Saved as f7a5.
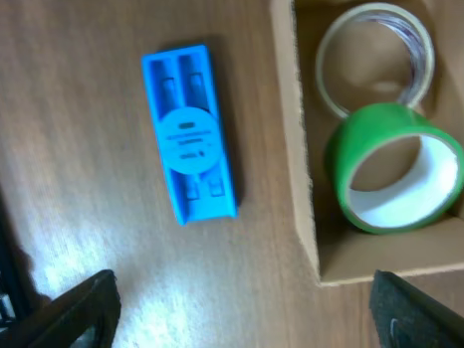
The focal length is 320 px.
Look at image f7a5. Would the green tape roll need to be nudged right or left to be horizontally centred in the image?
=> Left.
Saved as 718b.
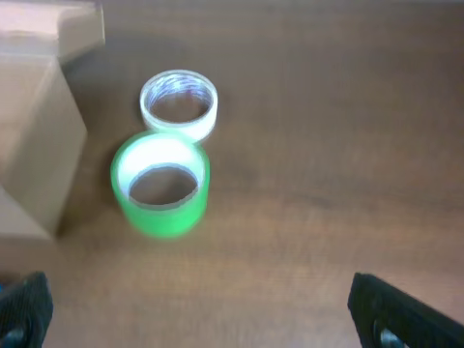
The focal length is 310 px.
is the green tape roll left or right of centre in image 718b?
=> Left.
